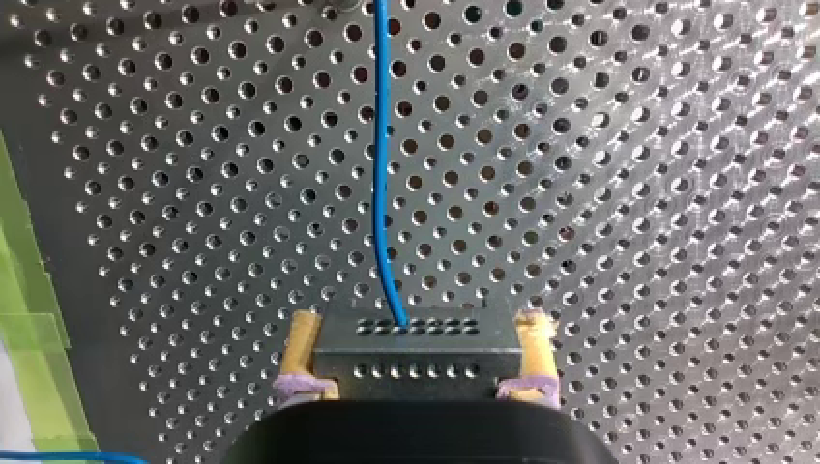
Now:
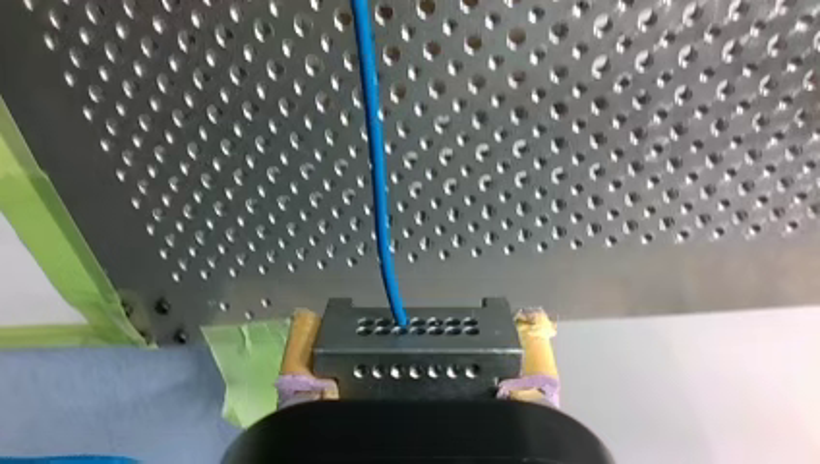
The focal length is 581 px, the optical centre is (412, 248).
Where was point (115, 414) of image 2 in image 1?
out of view
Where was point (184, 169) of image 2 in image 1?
[219, 432]
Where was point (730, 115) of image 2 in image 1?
[683, 397]
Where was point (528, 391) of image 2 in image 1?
on the gripper
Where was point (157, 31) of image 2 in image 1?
[217, 328]
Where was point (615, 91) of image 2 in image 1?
[587, 378]
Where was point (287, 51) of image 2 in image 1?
hidden
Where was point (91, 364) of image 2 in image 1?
out of view
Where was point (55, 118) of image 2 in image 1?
[114, 391]
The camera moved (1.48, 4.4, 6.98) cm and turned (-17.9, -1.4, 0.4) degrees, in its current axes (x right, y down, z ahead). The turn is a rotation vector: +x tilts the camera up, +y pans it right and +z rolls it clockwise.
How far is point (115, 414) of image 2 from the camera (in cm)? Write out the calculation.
In image 1: out of view, so can't triangulate
Depth ~ 50.8 cm
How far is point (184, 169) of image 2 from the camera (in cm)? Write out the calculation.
In image 1: (219, 432)
Lens distortion: small
Corrected for the turn = (219, 432) rotated by (17.9, 1.4, -0.4) degrees = (244, 245)
Disparity in y = 245 - 169 = 76 px
Pixels from centre = 245 - 248 = -3 px
Depth = (focal length * move down - pixels from centre * move ahead) / disparity = (581 * 4.4 - (-3) * 6.98) / 76 = (2556.4 - (-20.94)) / 76 = 2577.34 / 76 = 33.9 cm
